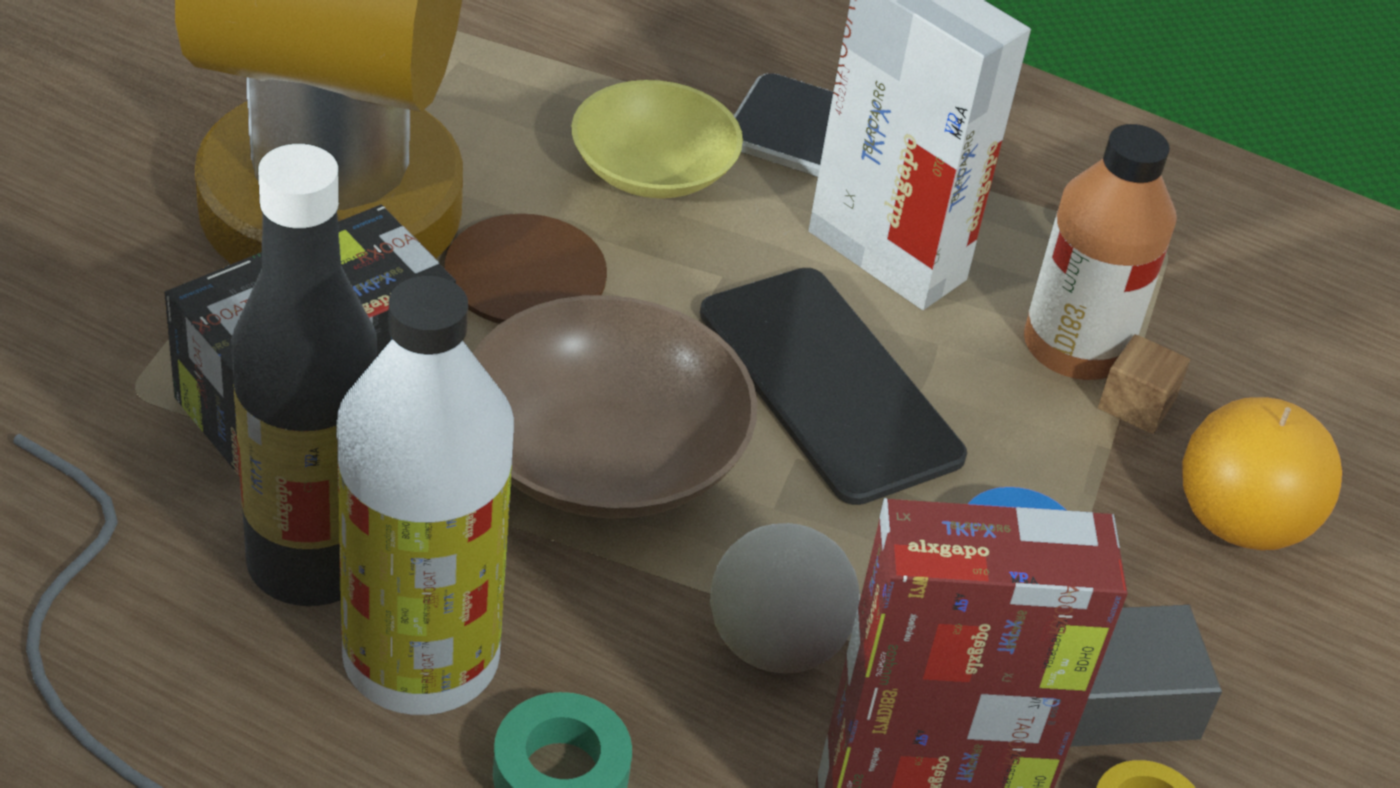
Question: What's the distance to the point at <1013, 163> from the camera position?
Answer: approx. 1272 millimetres

Question: Checking: how far is the point at <1003, 60> from my camera right now?
Answer: approx. 1074 millimetres

Question: depth from camera for the bottle near <1103, 257>
Answer: approx. 1091 millimetres

